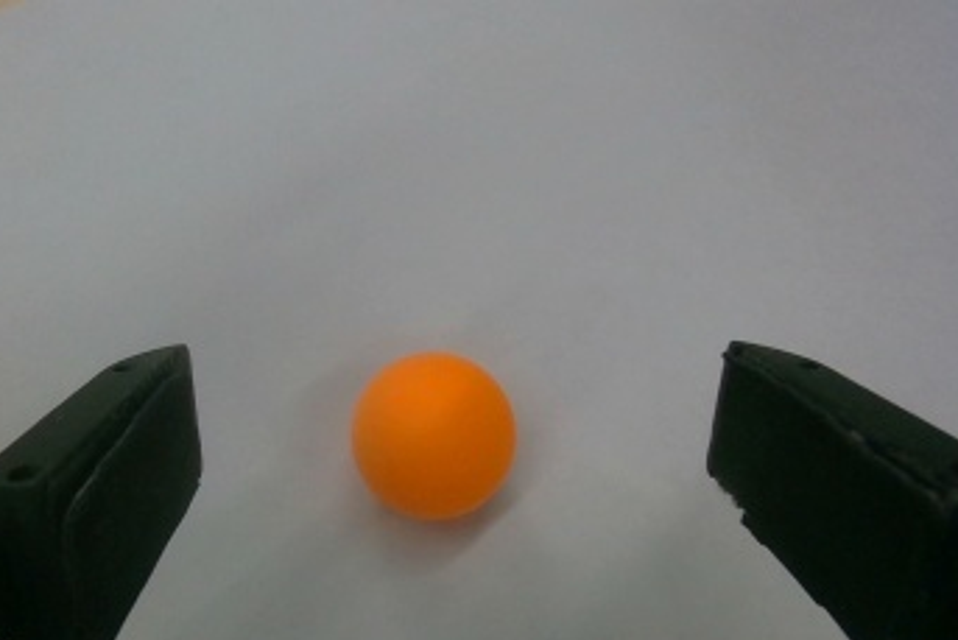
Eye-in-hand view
Set the gripper width for the orange ball located at (434, 434): how wide is it (mm)? No need to be exact. Write numbers in words.
=> Thirty-eight millimetres.
Estimate the distance from the camera to the orange ball located at (434, 434). Report lengths in mm. No need to be exact. Write numbers in words.
=> One hundred thirty-four millimetres.
